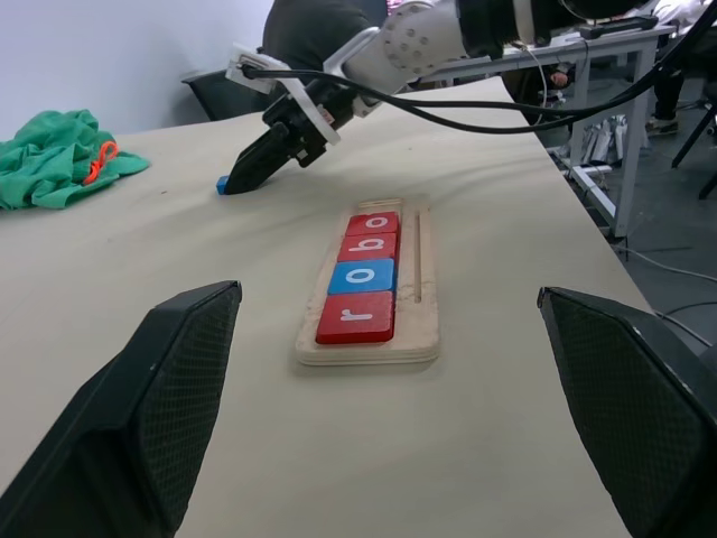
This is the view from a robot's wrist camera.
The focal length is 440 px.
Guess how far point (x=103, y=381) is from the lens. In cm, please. 6.1 centimetres.
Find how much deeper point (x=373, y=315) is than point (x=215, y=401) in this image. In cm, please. That's about 10.0 centimetres.
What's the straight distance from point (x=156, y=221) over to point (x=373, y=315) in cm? I get 25.7 centimetres.
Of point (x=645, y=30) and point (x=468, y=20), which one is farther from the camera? Farther: point (x=645, y=30)
